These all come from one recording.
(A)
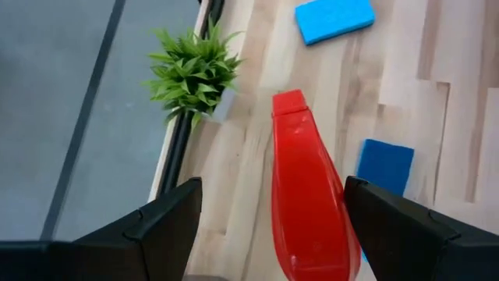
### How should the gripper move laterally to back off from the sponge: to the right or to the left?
left

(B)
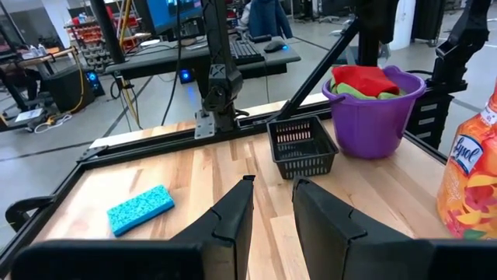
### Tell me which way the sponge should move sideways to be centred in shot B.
right

